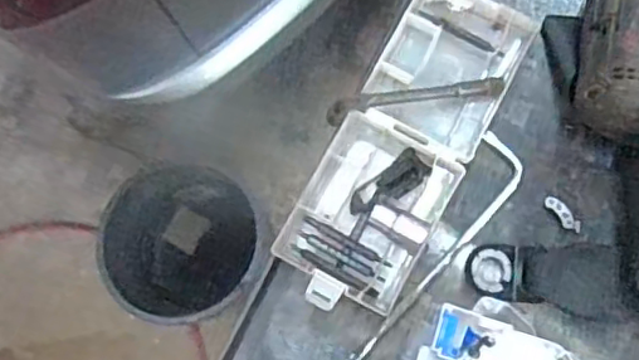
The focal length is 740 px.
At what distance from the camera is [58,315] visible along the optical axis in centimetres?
146.7

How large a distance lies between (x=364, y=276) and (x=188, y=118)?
3.297 feet

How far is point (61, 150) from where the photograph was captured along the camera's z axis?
5.022 ft

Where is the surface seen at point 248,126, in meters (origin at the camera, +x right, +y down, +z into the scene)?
(-0.130, -0.101, 1.407)

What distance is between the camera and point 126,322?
1.444 metres

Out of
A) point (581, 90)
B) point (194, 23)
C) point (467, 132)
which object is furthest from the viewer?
point (194, 23)

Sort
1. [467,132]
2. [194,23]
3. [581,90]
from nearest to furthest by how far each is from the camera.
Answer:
[581,90] → [467,132] → [194,23]

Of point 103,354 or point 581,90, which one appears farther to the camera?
point 103,354

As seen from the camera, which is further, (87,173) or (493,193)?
(87,173)

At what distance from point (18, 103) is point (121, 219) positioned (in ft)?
1.474

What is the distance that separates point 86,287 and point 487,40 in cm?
115.7

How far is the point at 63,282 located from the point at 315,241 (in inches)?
43.85

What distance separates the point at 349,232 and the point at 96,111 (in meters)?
1.137

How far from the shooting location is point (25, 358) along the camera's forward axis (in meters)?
1.460

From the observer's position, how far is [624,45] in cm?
42.9

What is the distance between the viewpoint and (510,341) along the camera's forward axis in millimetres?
415

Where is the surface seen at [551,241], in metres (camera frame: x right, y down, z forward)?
(0.155, 0.041, 0.483)

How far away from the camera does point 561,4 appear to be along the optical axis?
20.01 inches

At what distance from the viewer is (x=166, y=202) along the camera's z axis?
4.425 ft

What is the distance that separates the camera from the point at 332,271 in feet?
1.577

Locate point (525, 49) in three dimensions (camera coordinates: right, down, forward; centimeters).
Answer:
(14.4, -9.1, 50.6)

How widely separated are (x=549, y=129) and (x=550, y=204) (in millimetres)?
54

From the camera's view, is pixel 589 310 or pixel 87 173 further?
pixel 87 173
